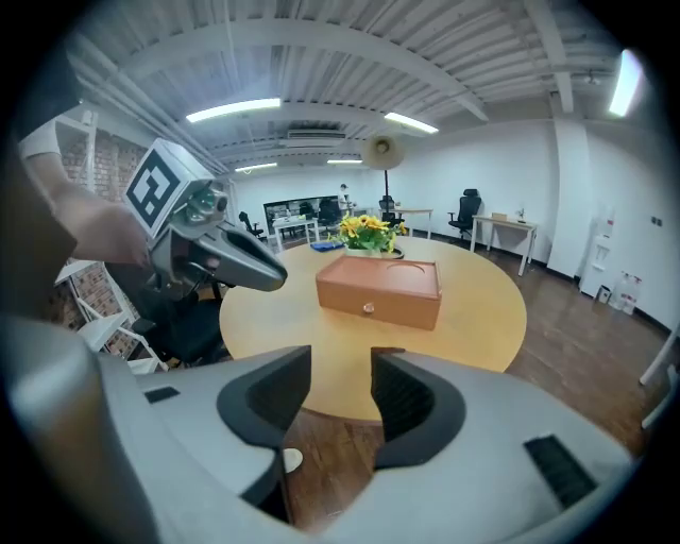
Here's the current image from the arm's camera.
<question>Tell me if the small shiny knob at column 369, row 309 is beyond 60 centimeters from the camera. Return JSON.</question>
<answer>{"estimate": false}</answer>
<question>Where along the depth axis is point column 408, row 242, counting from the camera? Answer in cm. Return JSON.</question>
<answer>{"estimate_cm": 78}</answer>
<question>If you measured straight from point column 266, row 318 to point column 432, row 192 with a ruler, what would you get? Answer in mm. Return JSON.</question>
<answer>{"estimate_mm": 4407}</answer>
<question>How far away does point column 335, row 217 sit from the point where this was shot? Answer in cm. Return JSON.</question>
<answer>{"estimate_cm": 480}</answer>
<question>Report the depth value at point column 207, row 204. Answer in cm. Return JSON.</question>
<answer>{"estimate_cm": 13}</answer>
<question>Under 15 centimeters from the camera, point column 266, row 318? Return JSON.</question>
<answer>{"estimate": false}</answer>
